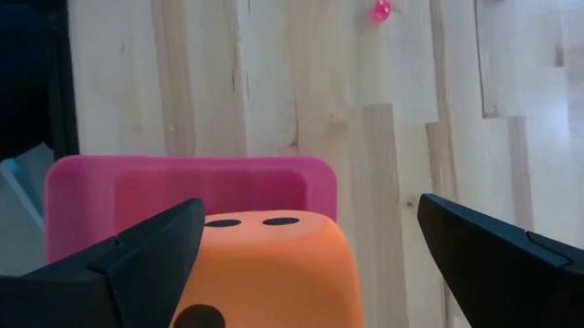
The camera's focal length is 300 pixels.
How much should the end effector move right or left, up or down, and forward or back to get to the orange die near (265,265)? Left 1.9 cm, down 1.5 cm and back 1.2 cm.
